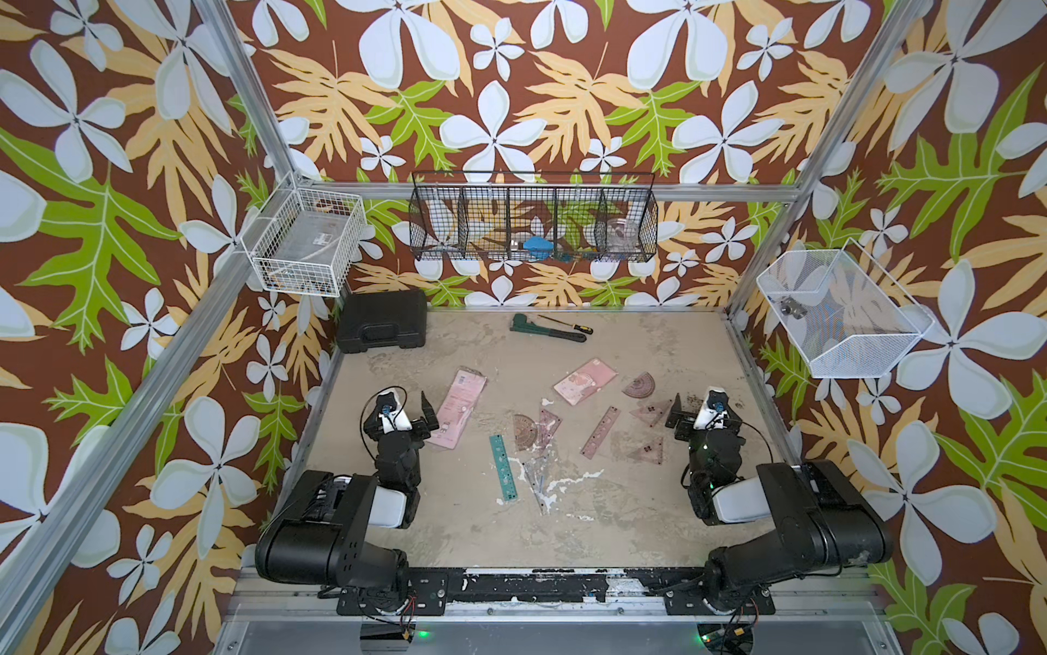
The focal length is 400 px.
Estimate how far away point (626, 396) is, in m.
1.038
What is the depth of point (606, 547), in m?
0.817
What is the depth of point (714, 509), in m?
0.683
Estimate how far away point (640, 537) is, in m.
0.827
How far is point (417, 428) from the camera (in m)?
0.810
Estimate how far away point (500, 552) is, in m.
0.812
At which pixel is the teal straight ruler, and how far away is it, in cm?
(498, 446), 95.0 cm
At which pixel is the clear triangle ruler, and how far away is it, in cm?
(543, 471), 91.0 cm
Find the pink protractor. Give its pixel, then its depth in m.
(525, 429), 0.979 m
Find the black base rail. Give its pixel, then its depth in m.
(372, 591), 0.690 m
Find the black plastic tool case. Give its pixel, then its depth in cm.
(391, 319), 118.8 cm
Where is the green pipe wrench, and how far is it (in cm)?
(521, 322), 117.9 cm
